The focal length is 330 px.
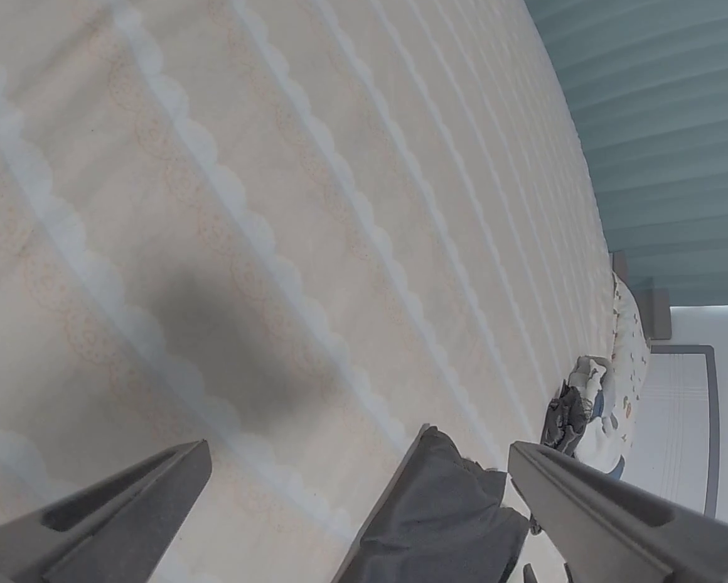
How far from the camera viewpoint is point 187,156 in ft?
0.467

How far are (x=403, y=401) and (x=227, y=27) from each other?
281 millimetres

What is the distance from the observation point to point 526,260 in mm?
432

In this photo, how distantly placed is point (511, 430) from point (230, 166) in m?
0.422

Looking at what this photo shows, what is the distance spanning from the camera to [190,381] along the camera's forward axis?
139 mm

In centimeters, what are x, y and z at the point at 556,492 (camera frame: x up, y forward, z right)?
(-4.9, 6.5, 4.7)

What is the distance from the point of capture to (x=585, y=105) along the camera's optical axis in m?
1.080

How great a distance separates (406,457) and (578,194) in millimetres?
875

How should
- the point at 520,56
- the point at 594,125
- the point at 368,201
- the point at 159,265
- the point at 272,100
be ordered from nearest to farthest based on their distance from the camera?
the point at 159,265 → the point at 272,100 → the point at 368,201 → the point at 520,56 → the point at 594,125

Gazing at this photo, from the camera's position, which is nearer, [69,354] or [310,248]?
[69,354]

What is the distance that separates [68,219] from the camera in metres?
0.105

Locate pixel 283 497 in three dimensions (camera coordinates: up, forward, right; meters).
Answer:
(-0.120, 0.167, -0.046)

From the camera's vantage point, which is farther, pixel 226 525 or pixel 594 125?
pixel 594 125

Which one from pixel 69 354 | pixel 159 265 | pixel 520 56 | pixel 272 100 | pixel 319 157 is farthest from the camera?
pixel 520 56

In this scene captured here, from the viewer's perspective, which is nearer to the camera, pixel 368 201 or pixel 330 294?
pixel 330 294

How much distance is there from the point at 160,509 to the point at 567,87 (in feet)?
5.322

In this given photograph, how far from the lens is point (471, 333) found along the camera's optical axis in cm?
31.5

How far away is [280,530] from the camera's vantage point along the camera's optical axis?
0.533ft

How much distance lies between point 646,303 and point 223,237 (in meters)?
1.928

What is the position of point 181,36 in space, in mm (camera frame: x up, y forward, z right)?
(140, 135, -99)

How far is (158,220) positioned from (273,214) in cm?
6.2

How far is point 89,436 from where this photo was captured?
105mm

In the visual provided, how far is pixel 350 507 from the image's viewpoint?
200 mm
